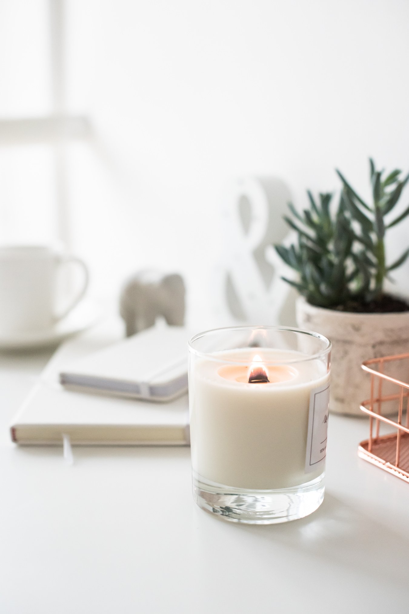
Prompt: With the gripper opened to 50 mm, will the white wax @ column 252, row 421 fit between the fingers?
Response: no

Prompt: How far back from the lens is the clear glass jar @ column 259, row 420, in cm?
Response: 45.7 cm

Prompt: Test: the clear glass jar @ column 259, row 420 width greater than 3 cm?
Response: yes

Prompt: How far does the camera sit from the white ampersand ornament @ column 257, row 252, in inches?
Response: 31.5 in

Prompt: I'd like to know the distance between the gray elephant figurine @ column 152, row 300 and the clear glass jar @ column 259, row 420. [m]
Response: 0.347 m

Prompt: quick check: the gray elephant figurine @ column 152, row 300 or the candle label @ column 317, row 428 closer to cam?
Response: the candle label

